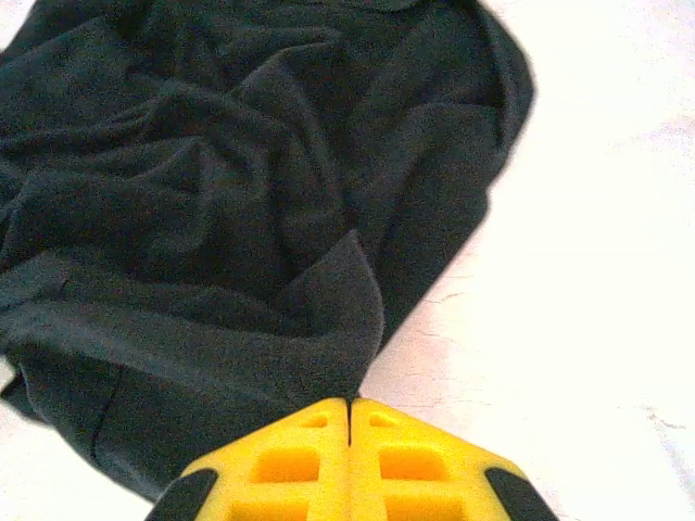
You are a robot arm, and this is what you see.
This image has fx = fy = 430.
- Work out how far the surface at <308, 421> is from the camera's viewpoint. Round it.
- 0.08 m, roughly.
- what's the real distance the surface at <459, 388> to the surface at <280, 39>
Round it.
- I'd say 0.25 m.
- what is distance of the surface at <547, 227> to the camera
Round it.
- It's 0.26 m away.
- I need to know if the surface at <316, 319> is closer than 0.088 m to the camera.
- No
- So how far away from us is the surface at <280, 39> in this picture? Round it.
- I'd say 0.28 m.
